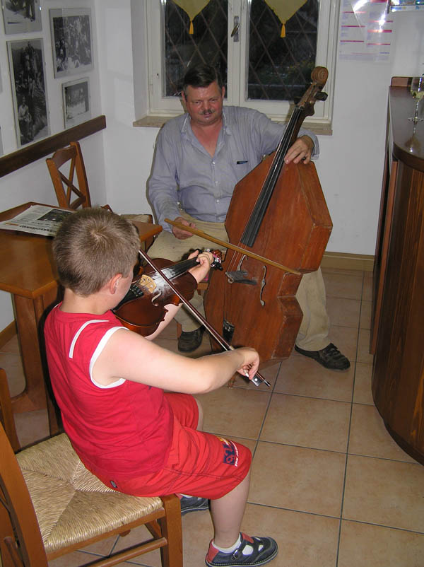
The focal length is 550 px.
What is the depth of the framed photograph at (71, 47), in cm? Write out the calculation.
Edges: (69, 9), (74, 74)
Real size ~ 36.8 cm
Size in pixels = sqrt((74 - 69)**2 + (74 - 9)**2) = 65 px
Distance from the camera = focal length * real size / size in pixels = 550 * 36.8 / 65 = 311.4 cm
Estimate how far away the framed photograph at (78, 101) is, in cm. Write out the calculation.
Edges: (75, 81), (78, 124)
Real size ~ 25.3 cm
Size in pixels = sqrt((78 - 75)**2 + (124 - 81)**2) = 43 px
Distance from the camera = focal length * real size / size in pixels = 550 * 25.3 / 43 = 323.6 cm
